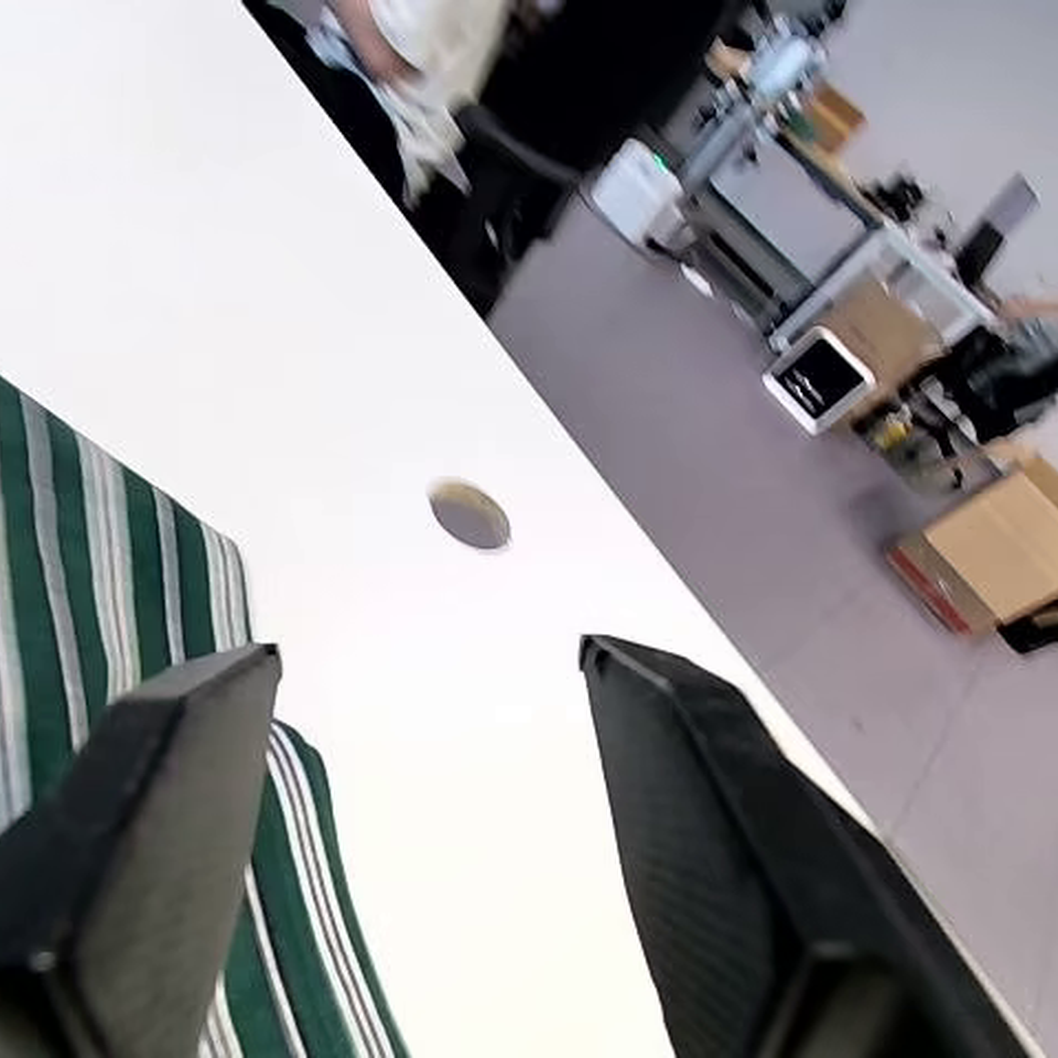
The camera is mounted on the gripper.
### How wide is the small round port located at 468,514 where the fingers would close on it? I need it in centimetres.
5.1 cm

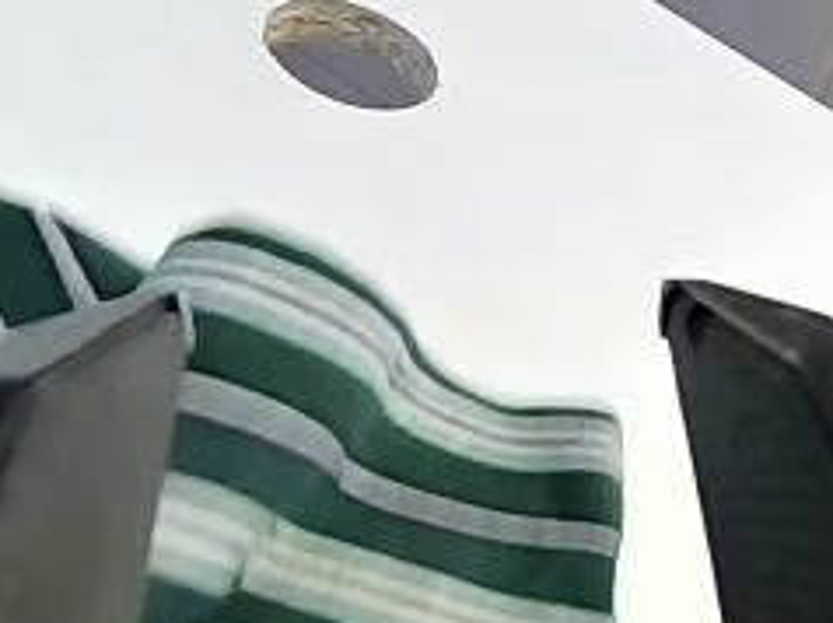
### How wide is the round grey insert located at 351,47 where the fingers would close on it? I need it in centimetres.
5.1 cm

